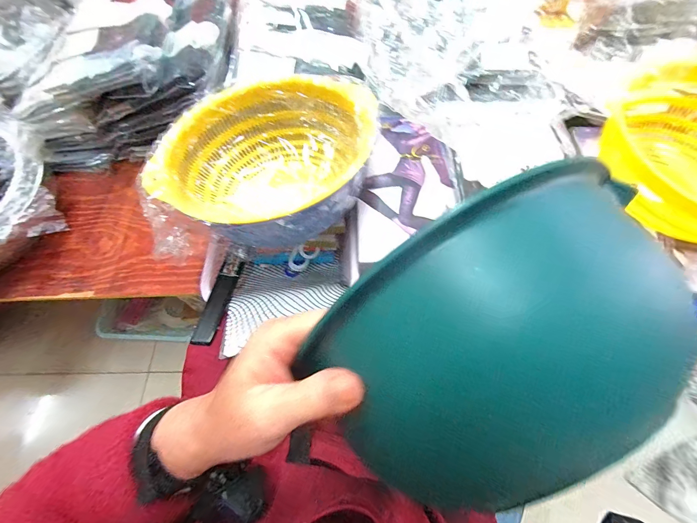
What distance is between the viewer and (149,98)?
1.620ft

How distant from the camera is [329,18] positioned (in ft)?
2.037

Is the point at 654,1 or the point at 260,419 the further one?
the point at 654,1

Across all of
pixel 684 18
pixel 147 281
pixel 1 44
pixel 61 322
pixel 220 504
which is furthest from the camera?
pixel 61 322

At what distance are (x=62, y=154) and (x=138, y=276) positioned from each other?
32.8 cm

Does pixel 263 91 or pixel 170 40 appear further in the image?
pixel 170 40

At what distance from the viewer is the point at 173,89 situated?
0.501 meters

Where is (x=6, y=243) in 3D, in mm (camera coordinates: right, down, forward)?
(-521, -28, 463)

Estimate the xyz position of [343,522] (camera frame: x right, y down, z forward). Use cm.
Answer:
(-0.4, 19.9, 23.1)

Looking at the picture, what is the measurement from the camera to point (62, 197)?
1.939ft

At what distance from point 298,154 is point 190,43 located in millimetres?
274

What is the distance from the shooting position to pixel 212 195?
45.8 centimetres

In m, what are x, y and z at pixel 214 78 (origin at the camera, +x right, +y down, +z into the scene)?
(-0.226, -0.308, 0.513)

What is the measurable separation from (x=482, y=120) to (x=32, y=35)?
3.244 feet

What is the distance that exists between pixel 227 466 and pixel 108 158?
646mm

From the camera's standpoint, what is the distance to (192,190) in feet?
1.401

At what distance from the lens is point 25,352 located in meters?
0.999

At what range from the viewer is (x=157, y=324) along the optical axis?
0.961 meters

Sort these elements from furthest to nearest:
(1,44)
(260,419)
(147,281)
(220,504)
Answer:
(1,44) > (147,281) > (220,504) > (260,419)

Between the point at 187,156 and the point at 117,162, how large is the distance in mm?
287

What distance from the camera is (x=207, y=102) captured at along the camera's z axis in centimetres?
45.0

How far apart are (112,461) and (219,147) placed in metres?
0.421

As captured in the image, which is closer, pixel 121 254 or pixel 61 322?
pixel 121 254
